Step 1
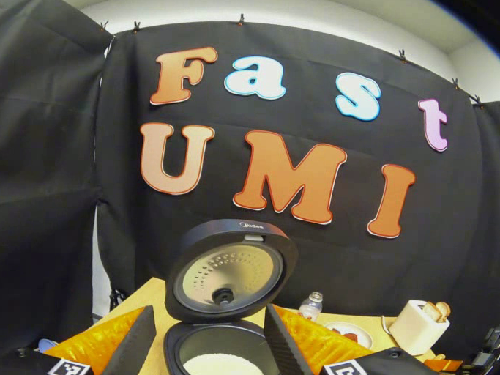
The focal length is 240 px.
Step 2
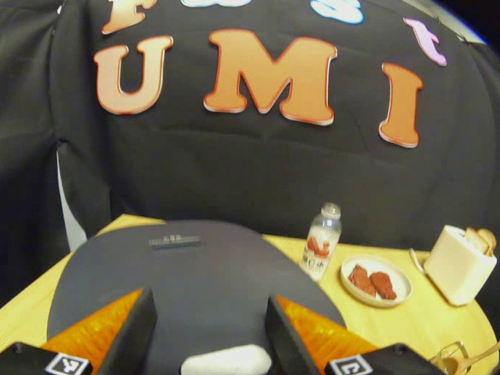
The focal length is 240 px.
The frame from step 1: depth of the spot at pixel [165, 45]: 0.86 metres
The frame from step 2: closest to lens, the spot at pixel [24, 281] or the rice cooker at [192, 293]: the rice cooker at [192, 293]
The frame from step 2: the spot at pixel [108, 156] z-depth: 0.73 metres
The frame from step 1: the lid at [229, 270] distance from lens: 0.39 metres
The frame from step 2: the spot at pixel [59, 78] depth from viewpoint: 0.59 metres
